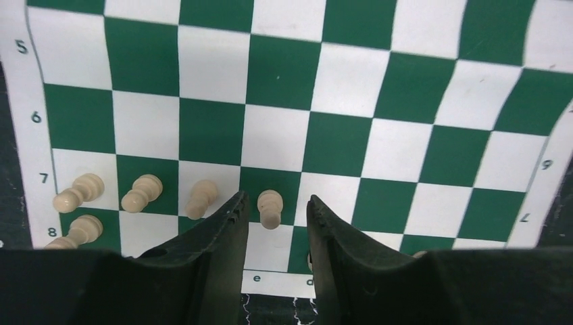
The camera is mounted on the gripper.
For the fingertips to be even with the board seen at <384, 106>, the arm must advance 0.051 m.
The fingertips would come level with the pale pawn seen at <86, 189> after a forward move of 0.014 m.
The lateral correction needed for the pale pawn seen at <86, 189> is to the left.
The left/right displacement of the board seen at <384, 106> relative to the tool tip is 0.062 m to the right.
